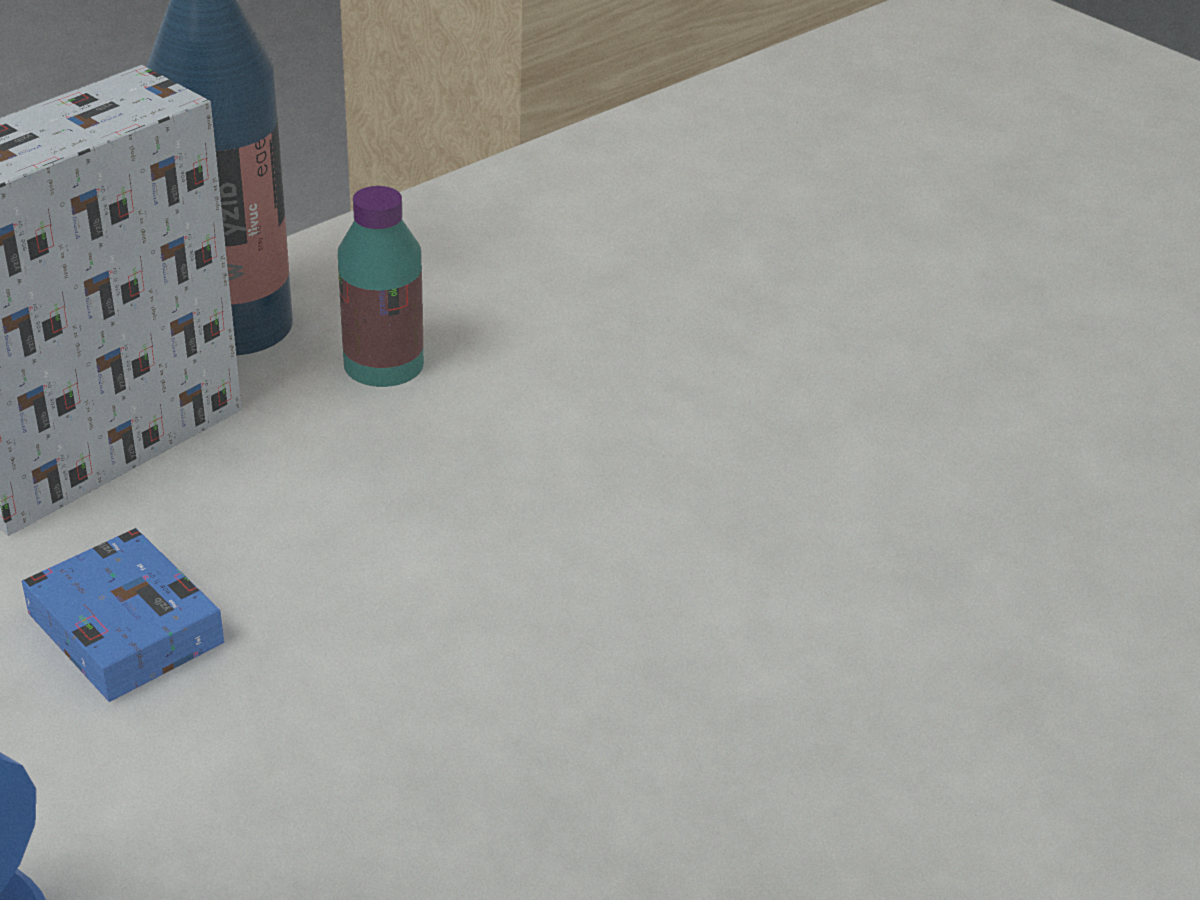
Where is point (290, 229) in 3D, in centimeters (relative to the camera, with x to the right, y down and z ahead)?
(-43.6, -31.1, 252.4)

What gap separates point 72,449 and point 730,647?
0.39 meters

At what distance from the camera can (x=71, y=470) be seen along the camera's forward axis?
40.69 inches

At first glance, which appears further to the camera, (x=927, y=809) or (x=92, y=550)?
(x=92, y=550)

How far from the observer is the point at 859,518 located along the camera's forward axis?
1.06 metres

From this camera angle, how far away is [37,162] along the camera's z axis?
92.7cm

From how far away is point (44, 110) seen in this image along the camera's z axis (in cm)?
97.2

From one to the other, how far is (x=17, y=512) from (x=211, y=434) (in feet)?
0.44

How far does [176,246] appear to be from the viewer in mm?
1018

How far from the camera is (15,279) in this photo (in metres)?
0.94

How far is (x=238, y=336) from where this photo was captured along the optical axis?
1160mm

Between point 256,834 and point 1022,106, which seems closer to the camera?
point 256,834

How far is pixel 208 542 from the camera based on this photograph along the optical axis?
1023 millimetres

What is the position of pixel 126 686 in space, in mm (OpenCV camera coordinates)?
(-244, 122, 924)

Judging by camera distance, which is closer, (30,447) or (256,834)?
(256,834)

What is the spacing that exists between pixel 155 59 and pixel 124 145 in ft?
0.41

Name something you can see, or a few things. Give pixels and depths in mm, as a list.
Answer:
- box (123,613): 938 mm

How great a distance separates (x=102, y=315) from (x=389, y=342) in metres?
0.19
